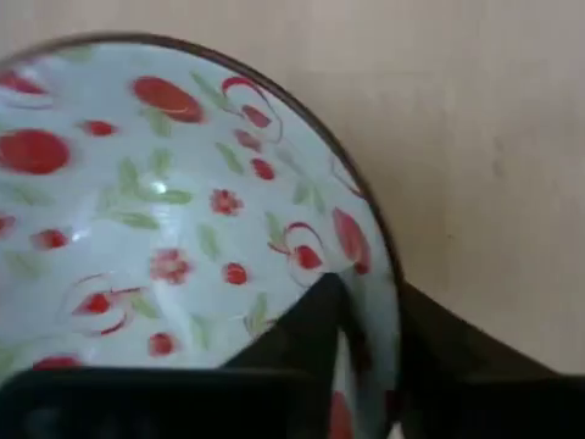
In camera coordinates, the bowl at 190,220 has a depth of 11.1 cm.
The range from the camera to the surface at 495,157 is 11.3 cm.
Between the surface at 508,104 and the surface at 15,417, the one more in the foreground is the surface at 15,417.
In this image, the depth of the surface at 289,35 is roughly 12.4 cm.
